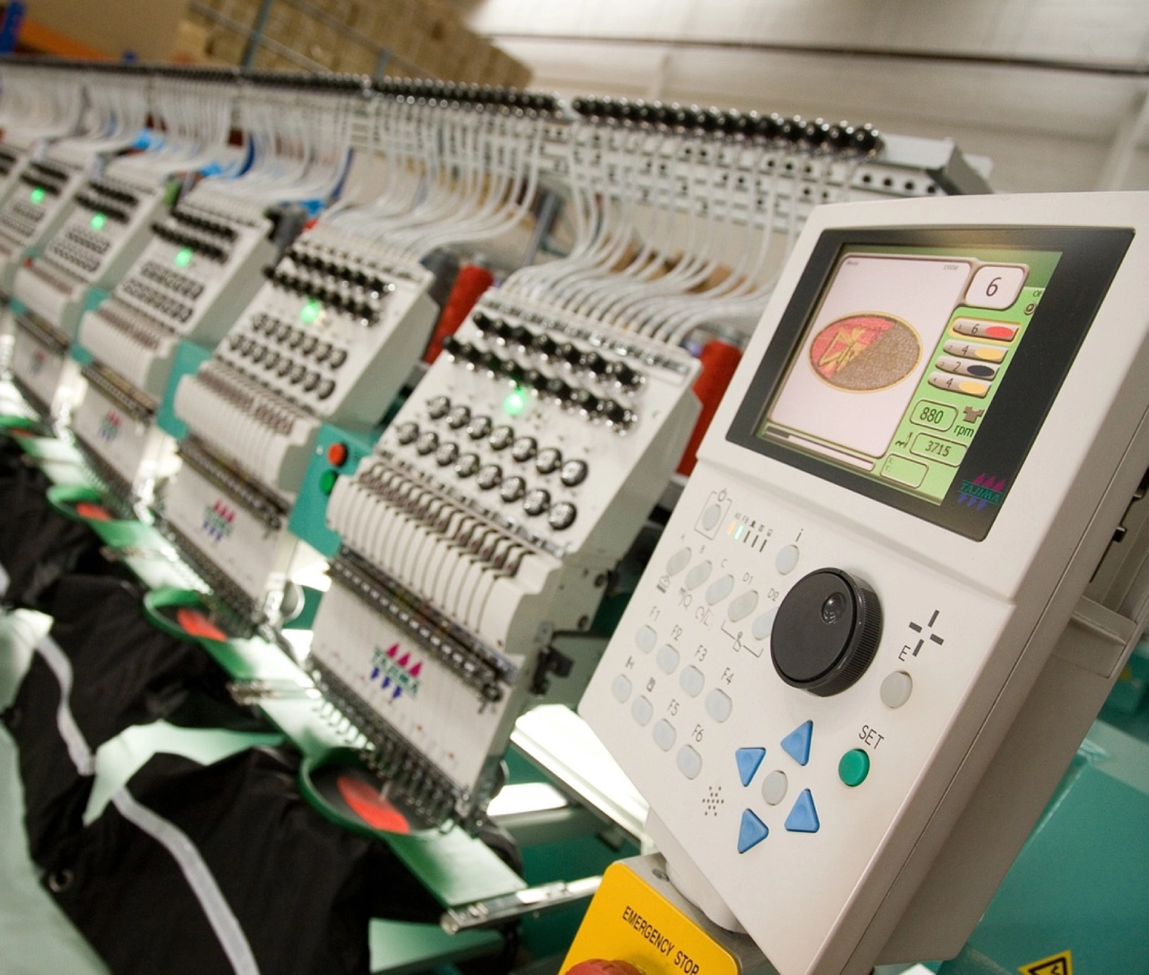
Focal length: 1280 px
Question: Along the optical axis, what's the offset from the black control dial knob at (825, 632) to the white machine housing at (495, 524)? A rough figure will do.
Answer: 36 cm

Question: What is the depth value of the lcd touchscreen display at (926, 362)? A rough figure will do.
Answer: 57 cm

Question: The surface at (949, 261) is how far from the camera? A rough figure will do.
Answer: 58 cm

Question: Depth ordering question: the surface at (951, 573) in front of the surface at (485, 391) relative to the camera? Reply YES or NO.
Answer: YES

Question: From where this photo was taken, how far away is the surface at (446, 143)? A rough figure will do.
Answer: 131 cm

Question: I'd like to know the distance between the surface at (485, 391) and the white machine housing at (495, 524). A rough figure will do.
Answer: 13 cm

